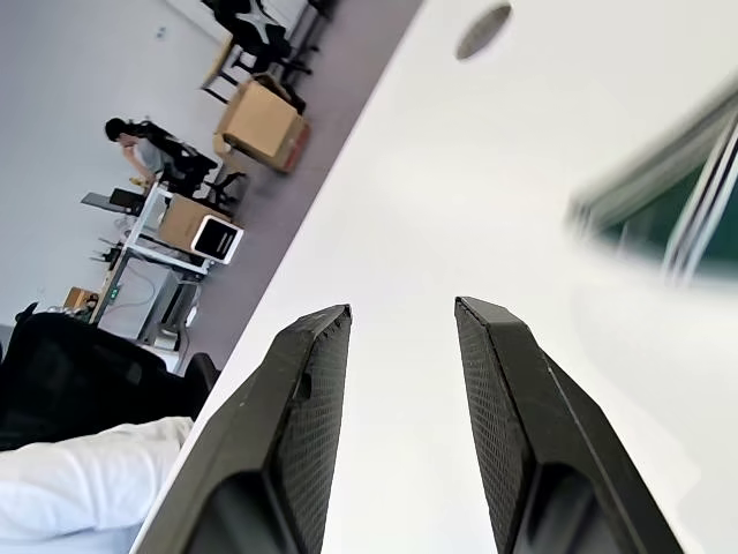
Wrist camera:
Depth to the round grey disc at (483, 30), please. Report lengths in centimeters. About 33.0 centimeters from the camera.
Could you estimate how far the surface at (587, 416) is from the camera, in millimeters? Depth: 58 millimeters.
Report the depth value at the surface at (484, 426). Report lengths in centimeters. 7.2 centimeters, roughly.
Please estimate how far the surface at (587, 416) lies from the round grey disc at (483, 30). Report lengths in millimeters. Somewhere around 389 millimeters.
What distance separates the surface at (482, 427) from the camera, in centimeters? The camera is 7.4 centimeters from the surface at (482, 427).
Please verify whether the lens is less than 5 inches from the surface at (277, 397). Yes.
